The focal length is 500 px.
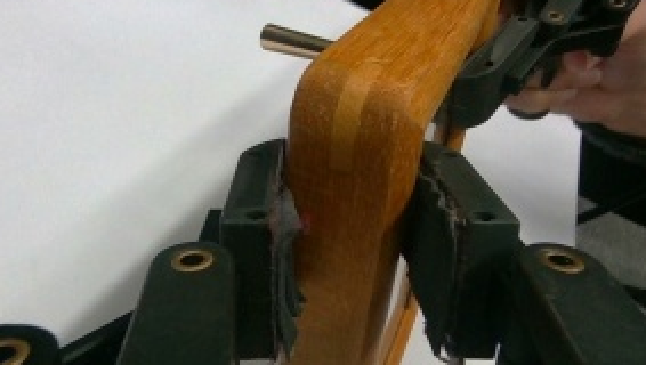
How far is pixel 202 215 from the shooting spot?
0.883ft

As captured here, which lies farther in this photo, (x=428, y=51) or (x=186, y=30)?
(x=186, y=30)

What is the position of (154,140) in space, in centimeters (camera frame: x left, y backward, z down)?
(10.3, -29.7, -2.6)

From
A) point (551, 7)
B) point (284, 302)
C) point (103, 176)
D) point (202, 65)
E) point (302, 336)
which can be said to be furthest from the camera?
point (202, 65)

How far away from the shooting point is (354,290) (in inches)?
3.75

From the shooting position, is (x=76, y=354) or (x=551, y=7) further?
(x=551, y=7)

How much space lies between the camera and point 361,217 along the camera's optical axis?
89mm

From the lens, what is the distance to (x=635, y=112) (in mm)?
282

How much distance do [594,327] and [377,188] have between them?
38 mm

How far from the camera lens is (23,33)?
0.33 meters

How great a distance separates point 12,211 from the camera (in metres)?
0.23

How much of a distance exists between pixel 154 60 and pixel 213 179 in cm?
12.2

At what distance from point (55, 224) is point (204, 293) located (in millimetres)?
205

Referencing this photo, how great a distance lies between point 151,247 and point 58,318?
53 millimetres

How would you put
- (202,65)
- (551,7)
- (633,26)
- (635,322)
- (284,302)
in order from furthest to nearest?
(202,65), (633,26), (551,7), (284,302), (635,322)

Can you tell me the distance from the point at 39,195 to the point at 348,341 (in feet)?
0.68

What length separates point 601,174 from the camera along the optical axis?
1281 mm

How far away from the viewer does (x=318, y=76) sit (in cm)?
8.5

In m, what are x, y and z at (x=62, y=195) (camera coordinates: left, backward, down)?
(0.133, -0.248, 0.006)

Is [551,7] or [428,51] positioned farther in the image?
[551,7]

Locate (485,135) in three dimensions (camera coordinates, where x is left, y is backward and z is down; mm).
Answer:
(-138, -429, -40)

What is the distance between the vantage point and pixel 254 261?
2.97 inches

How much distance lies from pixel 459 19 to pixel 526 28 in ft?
0.21
